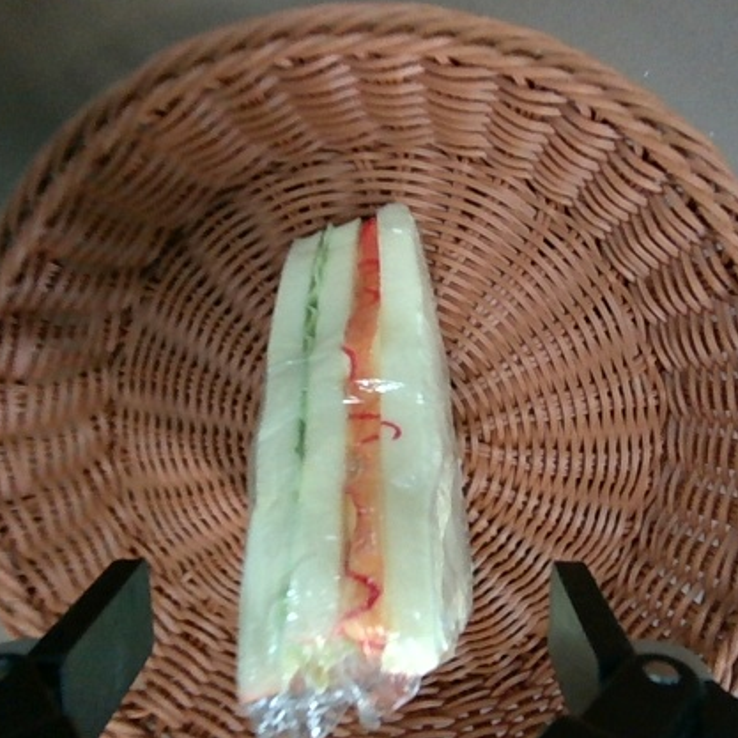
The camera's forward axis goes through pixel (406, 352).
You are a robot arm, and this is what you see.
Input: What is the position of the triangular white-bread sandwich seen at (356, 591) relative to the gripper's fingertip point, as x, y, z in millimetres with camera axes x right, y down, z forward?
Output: (0, 4, -1)
